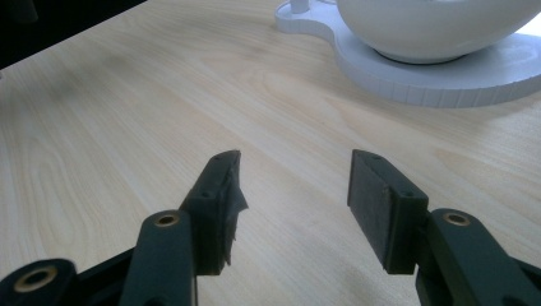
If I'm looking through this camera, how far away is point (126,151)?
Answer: 8.8 inches.
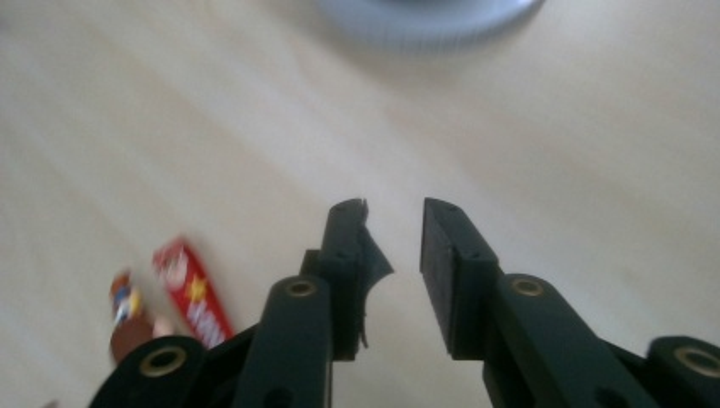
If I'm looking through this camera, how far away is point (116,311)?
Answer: 6.7 inches.
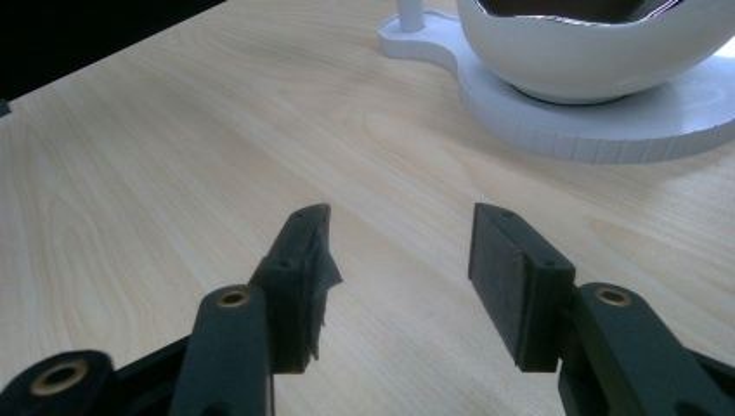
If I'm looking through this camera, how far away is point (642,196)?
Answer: 6.9 inches.
